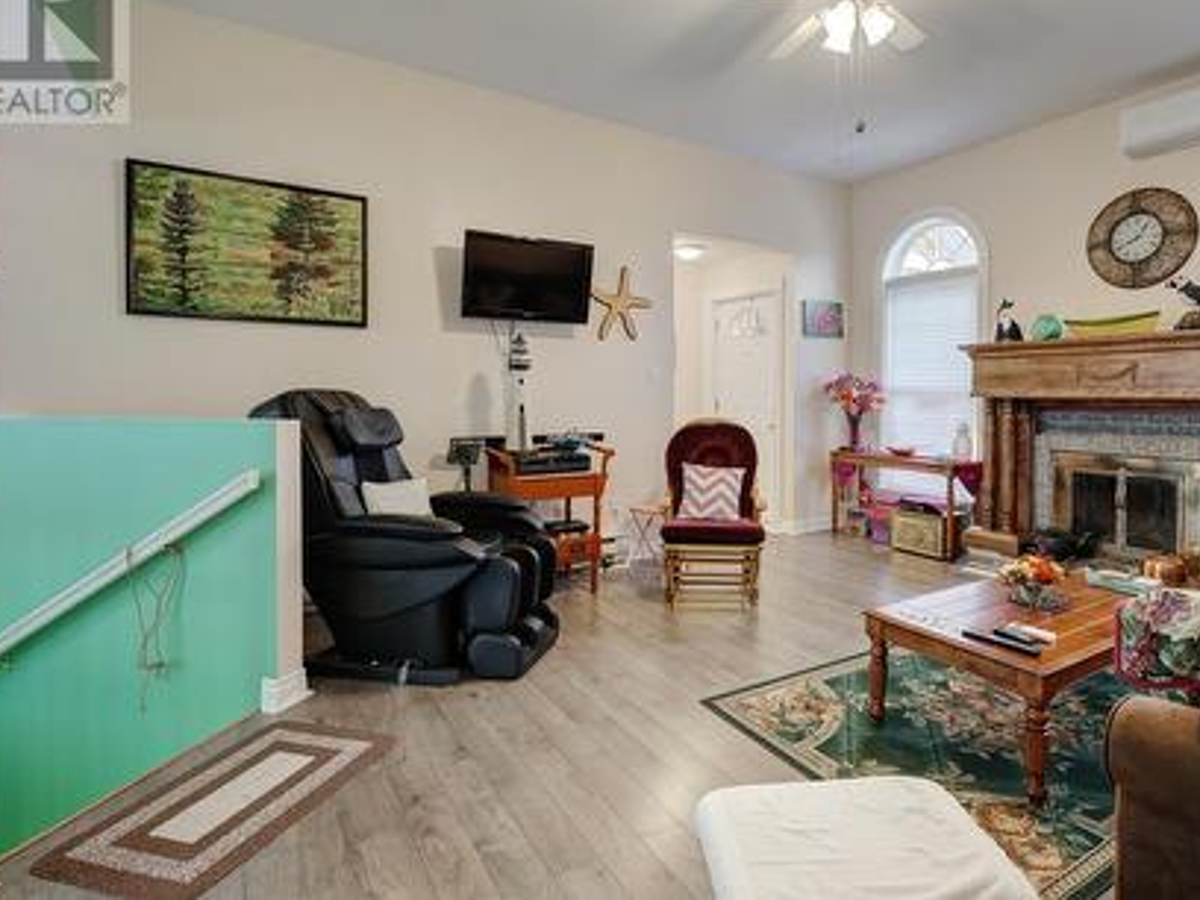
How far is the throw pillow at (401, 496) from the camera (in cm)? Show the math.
Endpoints: (363, 502), (430, 496)
Actual size ≈ 32.1 cm
Size in the image = √((430 - 363)² + (502 - 496)²) = 67 px
Focal length ≈ 690 px
Depth = focal length × actual size / size in the image = 690 × 32.1 / 67 = 330.6 cm
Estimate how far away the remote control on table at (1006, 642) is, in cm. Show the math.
Endpoints: (963, 630), (1041, 652)
Actual size ≈ 26.6 cm
Size in the image = √((1041 - 963)² + (652 - 630)²) = 81 px
Depth = focal length × actual size / size in the image = 690 × 26.6 / 81 = 226.6 cm
